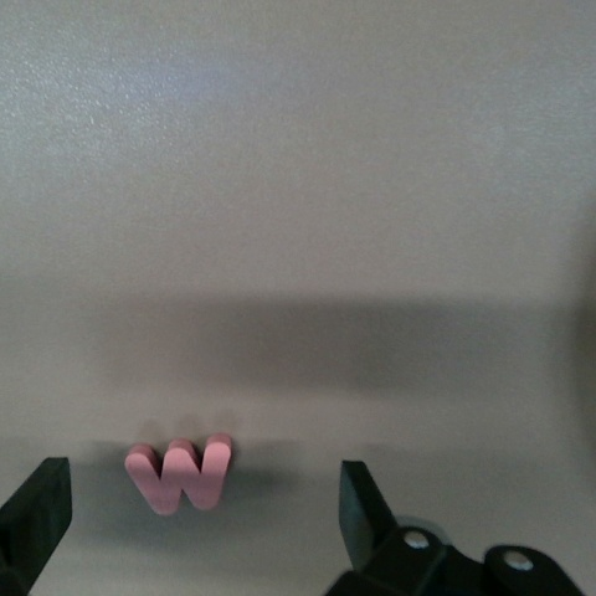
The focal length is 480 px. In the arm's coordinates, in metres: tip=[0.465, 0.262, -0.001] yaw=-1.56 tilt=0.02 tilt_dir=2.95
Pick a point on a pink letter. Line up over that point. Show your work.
Pink letter: at (159, 481)
Spot straight below the gripper: (209, 474)
Offset right in the picture ≈ -0.017 m
Offset up in the picture ≈ -0.002 m
Picture right, in the arm's axes = (cos(yaw), sin(yaw)) = (cos(-1.56), sin(-1.56)) = (0.011, -1.000)
Picture up, in the arm's axes = (-sin(yaw), cos(yaw)) = (1.000, 0.011)
Move = offset right × picture right + offset up × picture up = -0.017 × (0.011, -1.000) + (-0.002) × (1.000, 0.011) = (-0.002, 0.017) m
New position = tip + move = (0.465, 0.262) + (-0.002, 0.017) = (0.463, 0.279) m
Length of the move = √((-0.002)² + 0.017²) = 0.017 m
Lined up to begin with (within 0.02 m)? 0.017 < 0.02, so yes
